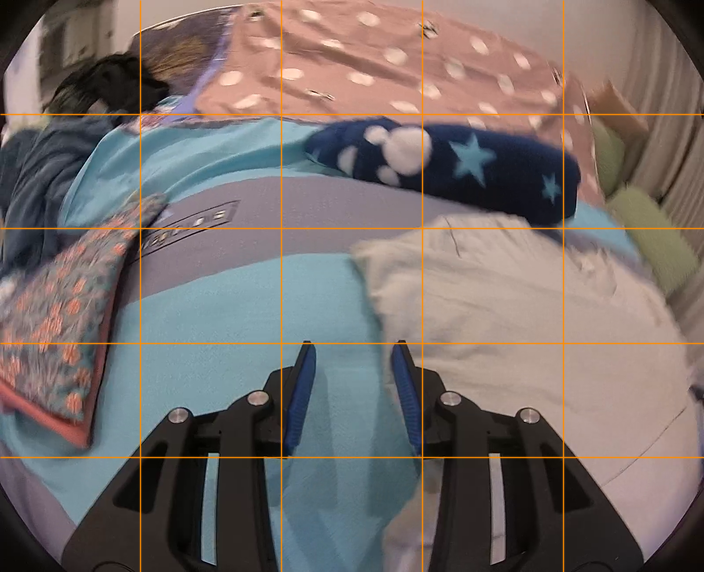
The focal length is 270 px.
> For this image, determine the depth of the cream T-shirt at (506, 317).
Approximately 14.7 cm.
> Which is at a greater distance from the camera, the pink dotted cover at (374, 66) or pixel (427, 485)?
The pink dotted cover at (374, 66) lies farther out.
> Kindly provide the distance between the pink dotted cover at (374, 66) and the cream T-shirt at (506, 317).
Just about 79.6 cm.
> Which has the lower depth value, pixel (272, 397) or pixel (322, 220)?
Pixel (272, 397), by the look of it.
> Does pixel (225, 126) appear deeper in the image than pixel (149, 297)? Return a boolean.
true
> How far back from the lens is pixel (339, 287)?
Maybe 15.9 cm.
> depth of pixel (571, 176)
It's about 20.5 cm away.
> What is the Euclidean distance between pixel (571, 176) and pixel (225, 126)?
Roughly 55.7 cm in a straight line.
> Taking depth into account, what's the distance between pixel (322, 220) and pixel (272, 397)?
Estimated: 16.3 cm.
